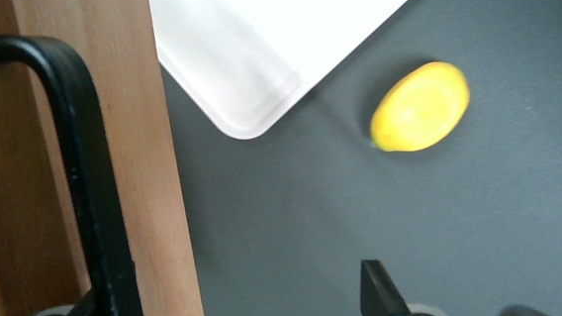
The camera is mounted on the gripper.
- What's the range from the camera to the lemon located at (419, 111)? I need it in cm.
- 29.1 centimetres.
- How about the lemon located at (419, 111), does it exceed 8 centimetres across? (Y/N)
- N.
